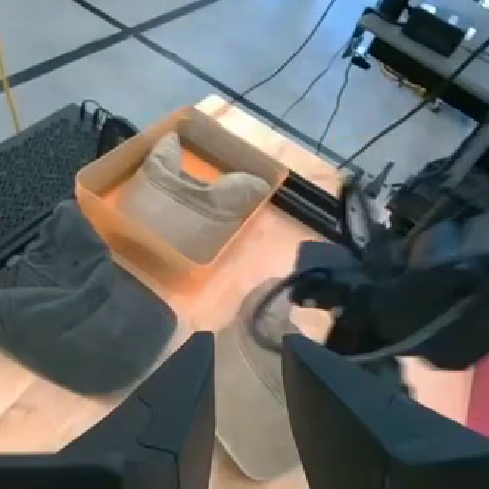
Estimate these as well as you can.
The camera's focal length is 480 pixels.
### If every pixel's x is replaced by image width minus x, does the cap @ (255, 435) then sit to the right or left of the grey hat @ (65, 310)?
Left

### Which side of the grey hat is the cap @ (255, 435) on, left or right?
Right

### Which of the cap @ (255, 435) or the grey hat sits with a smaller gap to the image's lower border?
The cap

